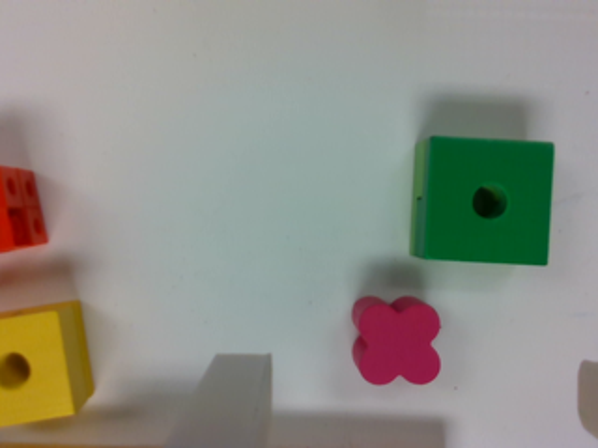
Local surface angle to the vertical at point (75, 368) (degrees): 2
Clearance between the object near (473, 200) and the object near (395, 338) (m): 0.021
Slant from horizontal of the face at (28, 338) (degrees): 1
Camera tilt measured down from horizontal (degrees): 87
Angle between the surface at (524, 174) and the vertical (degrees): 89
